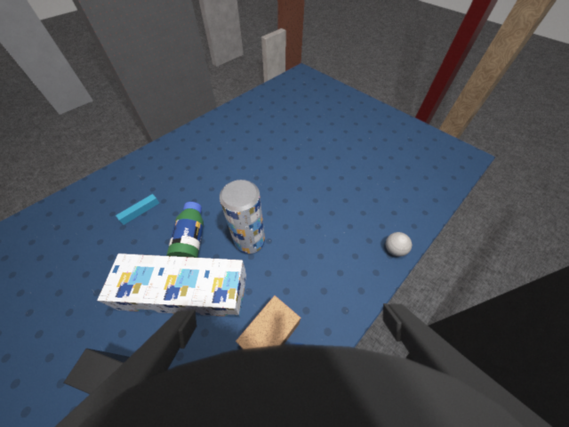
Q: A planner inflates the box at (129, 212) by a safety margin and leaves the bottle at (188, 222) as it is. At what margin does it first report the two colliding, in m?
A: 0.065
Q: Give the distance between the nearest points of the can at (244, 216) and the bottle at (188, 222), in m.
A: 0.053
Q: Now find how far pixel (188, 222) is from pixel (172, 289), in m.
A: 0.112
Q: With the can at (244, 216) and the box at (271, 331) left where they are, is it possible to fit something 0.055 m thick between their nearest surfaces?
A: yes
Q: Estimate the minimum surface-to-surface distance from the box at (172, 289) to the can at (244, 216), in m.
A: 0.033
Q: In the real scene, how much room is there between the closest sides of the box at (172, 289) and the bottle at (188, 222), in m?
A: 0.009
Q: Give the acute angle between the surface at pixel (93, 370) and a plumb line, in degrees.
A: 90
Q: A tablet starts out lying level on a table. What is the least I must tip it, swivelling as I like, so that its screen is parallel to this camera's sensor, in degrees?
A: 34
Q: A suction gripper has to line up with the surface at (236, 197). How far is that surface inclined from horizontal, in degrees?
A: 0
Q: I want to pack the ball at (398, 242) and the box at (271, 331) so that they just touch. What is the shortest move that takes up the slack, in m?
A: 0.186
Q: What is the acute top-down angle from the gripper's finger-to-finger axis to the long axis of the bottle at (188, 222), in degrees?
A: 90
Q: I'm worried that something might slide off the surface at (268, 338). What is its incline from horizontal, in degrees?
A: 0
